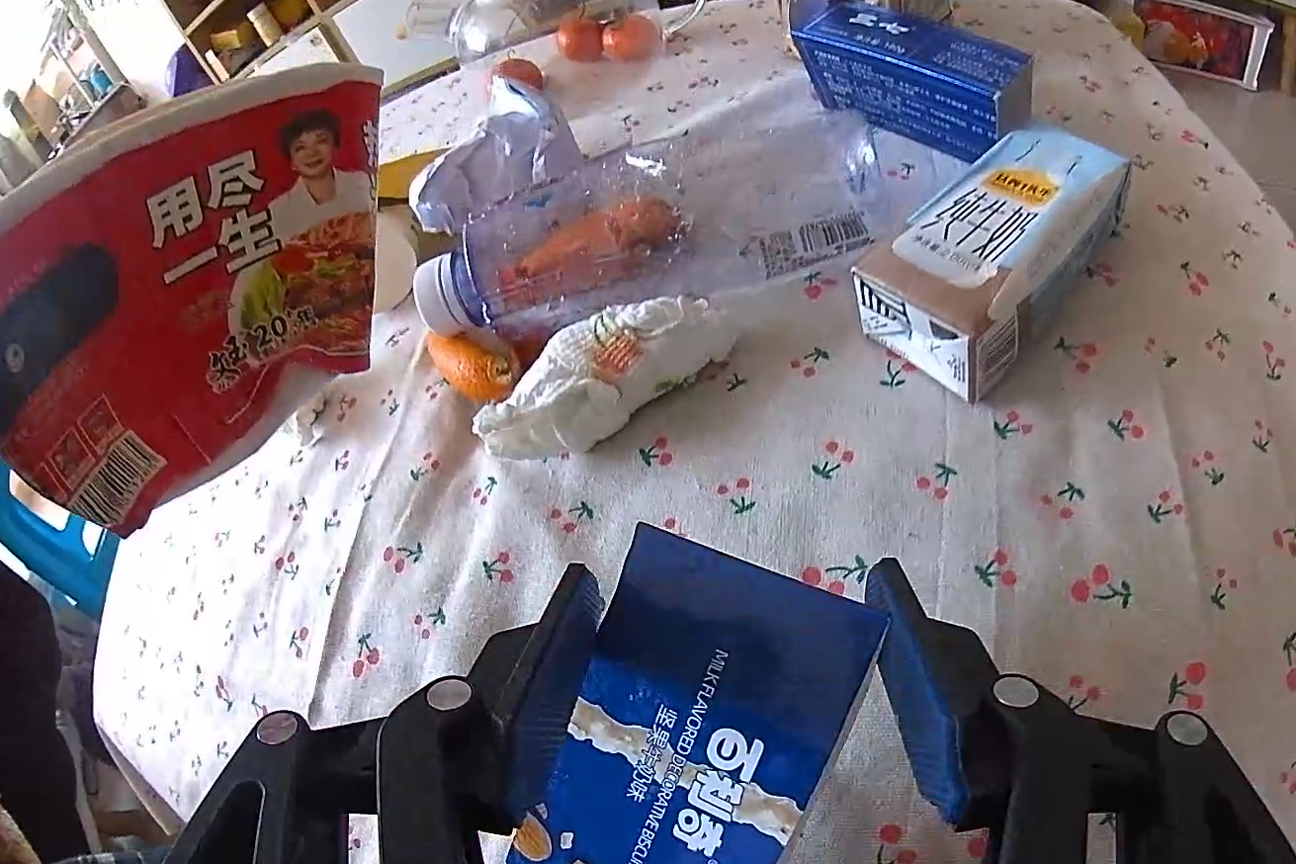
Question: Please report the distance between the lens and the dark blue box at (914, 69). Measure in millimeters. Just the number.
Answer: 215

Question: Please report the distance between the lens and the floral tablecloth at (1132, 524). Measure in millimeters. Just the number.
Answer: 160

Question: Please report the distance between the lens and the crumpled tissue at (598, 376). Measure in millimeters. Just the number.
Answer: 195

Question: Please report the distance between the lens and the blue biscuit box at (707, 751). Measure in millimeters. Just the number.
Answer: 100

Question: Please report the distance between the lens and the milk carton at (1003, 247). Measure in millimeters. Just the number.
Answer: 178

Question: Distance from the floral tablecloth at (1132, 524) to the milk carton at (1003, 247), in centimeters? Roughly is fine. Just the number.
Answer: 10

